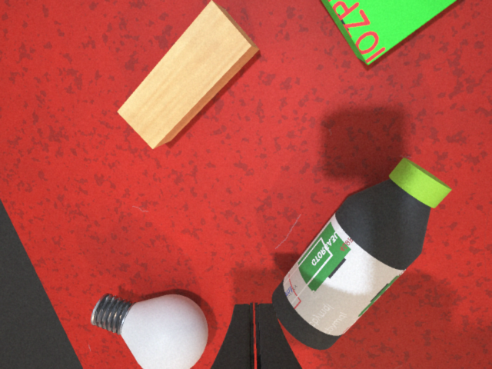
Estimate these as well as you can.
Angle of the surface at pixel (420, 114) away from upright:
90°
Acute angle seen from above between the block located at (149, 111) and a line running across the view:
43°
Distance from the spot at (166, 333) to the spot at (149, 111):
5.9 inches
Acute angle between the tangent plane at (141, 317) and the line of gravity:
26°
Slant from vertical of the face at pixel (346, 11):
76°
